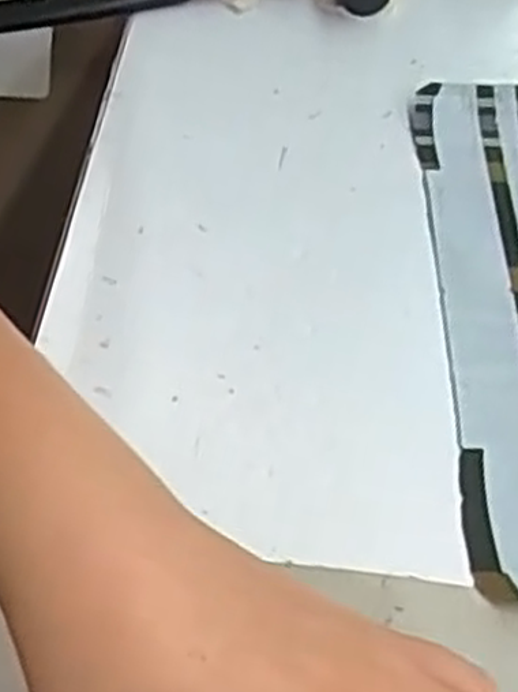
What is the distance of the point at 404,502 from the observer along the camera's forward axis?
33.8cm

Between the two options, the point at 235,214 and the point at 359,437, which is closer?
the point at 359,437

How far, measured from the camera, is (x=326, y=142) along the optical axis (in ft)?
1.518

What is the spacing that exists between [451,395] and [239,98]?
19.3cm

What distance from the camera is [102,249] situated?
409mm

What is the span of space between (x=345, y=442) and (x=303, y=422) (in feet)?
0.057

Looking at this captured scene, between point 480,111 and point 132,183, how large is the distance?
16.5 cm

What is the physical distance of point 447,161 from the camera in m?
0.454

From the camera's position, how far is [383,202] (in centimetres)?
43.6

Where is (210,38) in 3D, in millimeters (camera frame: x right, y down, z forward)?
(-25, -162, 520)

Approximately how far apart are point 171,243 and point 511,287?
0.137 m

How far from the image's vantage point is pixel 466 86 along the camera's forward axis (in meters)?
0.480

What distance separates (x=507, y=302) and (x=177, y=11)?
25.2 cm

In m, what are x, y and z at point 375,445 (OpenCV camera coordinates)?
(0.040, 0.034, 0.354)

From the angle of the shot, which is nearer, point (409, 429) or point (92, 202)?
point (409, 429)

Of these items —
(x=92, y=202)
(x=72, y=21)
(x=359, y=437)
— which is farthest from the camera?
(x=72, y=21)

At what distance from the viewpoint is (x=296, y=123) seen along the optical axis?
0.471 metres

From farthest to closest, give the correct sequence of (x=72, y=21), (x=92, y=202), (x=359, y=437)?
1. (x=72, y=21)
2. (x=92, y=202)
3. (x=359, y=437)

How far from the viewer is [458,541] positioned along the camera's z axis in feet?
1.089

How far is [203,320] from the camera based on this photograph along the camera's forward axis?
39.0 centimetres

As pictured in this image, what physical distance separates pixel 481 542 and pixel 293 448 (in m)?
0.067

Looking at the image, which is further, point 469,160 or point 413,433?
point 469,160

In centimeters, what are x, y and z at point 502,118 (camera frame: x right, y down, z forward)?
(11.1, -10.5, 46.9)
